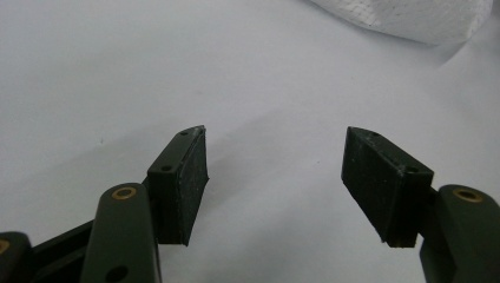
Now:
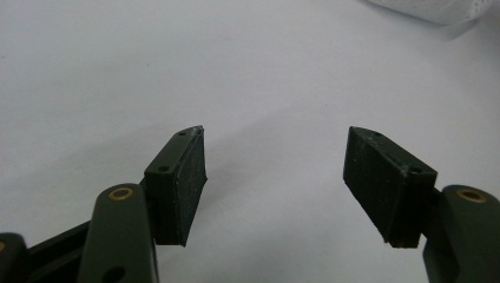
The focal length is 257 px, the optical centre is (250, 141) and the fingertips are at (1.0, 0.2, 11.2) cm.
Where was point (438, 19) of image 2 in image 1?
[431, 40]
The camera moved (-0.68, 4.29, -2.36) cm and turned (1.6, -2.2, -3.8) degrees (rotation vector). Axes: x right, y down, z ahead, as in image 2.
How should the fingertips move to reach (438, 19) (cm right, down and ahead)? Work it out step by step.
Same point in image 1: (431, 40)
Lens distortion: small
Corrected for the turn = (431, 40) rotated by (-1.6, 2.2, 3.8) degrees = (451, 58)
Disparity in y = 58 − 19 = 39 px
Pixels from centre = 58 − 141 = -83 px
Depth = (focal length × move down − pixels from centre × move ahead) / disparity = (257 × 4.29 − (-83) × (-2.36)) / 39 = (1102.53 − 195.88) / 39 = 906.65 / 39 = 23.2 cm
Right of the camera ≈ 17.2 cm
Down from the camera ≈ -11.2 cm
From the fingertips = (right, down, depth) − fingertips = (17.2, -11.2, 23.2) − (1.0, 0.2, 11.2) = (16.2, -11.4, 12.0) cm
Would closing now pinch that exact spot? no
